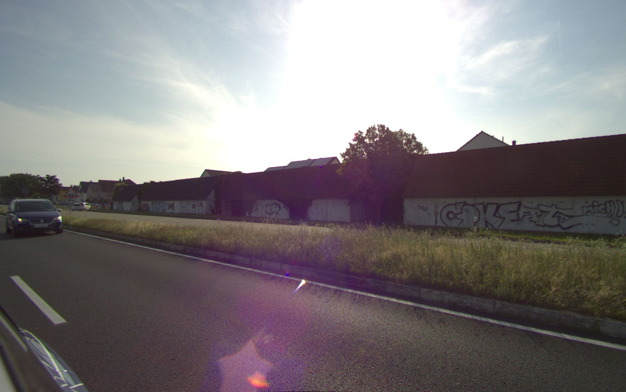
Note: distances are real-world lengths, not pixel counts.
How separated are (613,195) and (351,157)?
19.1 meters

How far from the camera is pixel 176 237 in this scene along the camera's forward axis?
34.3 feet

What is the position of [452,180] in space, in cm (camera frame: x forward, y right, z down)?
(2740, 1217, -120)

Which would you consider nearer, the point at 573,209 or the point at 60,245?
the point at 60,245

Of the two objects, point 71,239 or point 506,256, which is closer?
point 506,256

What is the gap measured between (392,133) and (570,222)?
18.1 metres

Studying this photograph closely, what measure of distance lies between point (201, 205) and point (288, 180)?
19.7 m

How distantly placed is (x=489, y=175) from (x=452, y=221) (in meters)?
4.50

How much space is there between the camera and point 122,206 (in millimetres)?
79202

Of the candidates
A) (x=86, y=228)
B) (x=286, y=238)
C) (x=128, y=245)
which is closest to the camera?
(x=286, y=238)

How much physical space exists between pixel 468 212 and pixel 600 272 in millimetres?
22797

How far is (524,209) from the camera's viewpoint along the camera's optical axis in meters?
23.1

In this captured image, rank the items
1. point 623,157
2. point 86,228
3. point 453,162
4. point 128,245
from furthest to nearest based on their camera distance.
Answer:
point 453,162
point 623,157
point 86,228
point 128,245

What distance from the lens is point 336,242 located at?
24.5ft

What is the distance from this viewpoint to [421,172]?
29928 millimetres

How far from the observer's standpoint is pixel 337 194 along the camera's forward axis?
34.7 m

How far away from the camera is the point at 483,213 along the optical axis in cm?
2493

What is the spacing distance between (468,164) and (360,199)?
9.61 m

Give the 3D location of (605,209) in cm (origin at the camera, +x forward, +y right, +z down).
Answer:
(2022, 1849, 85)

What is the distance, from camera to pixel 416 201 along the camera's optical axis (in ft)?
93.8

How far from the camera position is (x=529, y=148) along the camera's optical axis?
2522 cm

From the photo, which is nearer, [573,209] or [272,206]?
[573,209]

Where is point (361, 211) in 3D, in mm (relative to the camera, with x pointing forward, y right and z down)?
(35133, 5781, 1713)
